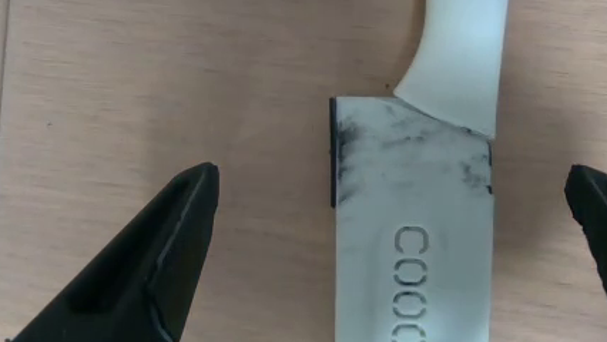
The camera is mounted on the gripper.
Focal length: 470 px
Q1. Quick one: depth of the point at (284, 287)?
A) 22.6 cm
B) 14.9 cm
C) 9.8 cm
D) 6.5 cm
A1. B) 14.9 cm

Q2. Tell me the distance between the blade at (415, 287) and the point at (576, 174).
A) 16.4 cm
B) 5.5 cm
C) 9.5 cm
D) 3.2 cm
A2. B) 5.5 cm

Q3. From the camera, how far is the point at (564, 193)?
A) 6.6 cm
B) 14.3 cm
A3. B) 14.3 cm

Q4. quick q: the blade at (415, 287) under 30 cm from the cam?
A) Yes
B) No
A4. A) Yes

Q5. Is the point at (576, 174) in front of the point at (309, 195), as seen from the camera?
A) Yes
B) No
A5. A) Yes

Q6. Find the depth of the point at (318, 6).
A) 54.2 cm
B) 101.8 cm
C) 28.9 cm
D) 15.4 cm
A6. D) 15.4 cm

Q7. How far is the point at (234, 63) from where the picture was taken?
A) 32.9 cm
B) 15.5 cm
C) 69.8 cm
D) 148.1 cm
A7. B) 15.5 cm

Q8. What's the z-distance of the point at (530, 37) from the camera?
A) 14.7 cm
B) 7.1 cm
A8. A) 14.7 cm

